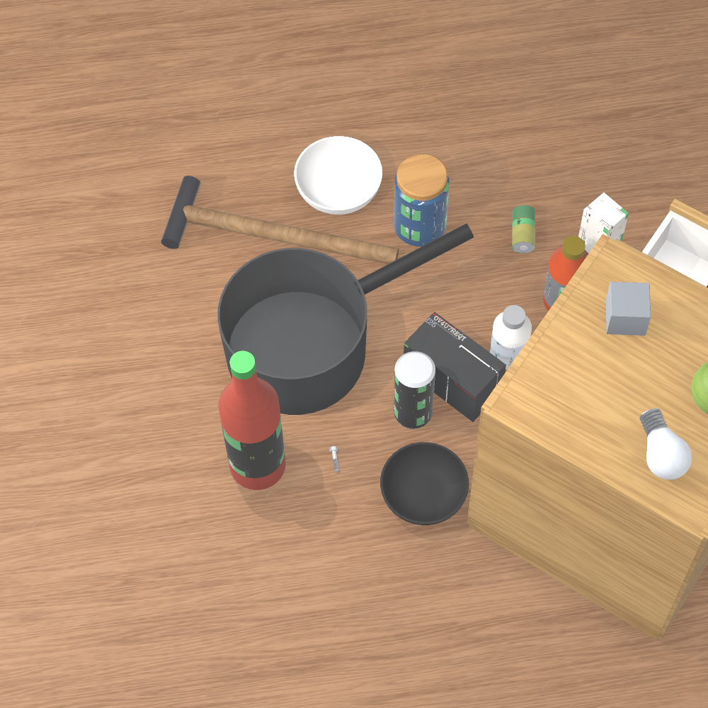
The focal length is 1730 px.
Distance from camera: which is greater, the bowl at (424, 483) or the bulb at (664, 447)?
bowl
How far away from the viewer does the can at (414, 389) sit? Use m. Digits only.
2.25
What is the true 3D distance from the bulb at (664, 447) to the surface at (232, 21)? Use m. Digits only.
1.12
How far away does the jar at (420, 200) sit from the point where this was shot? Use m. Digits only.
2.38
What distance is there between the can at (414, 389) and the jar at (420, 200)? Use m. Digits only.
0.29
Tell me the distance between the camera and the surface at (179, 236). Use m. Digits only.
2.48
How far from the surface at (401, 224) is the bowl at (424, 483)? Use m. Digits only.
0.38
